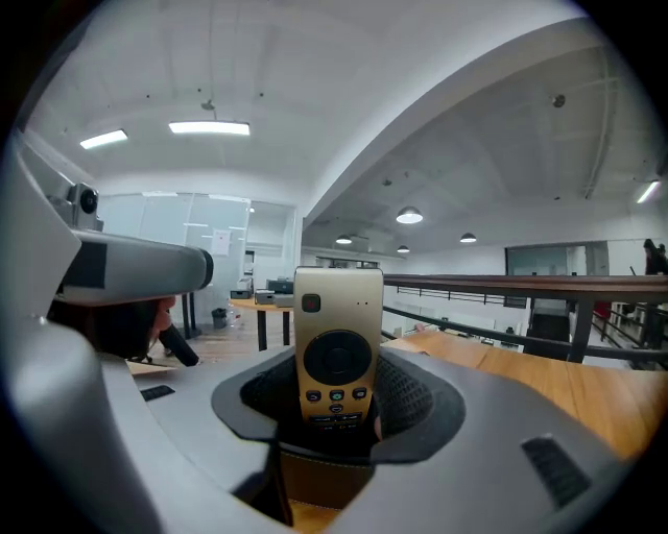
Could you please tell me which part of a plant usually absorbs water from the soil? A plant's roots usually absorb water from the soil.
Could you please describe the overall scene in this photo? This is a fisheye view of a bright indoor space with white walls, a high ceiling and several lights. A grey gripper with dark pads is in the foreground with a gold remote control between its jaws. Behind it are a wooden surface, a dark railing and a glass-walled area.
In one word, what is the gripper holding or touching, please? Remote
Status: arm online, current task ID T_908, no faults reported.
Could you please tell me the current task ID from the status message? It is T_908.
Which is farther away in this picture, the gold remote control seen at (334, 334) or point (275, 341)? point (275, 341)
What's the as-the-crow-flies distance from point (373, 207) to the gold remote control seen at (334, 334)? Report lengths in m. 4.8
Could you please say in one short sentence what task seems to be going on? The gripper seems to be picking up or moving a handheld device with buttons.
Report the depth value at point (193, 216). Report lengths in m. 2.5
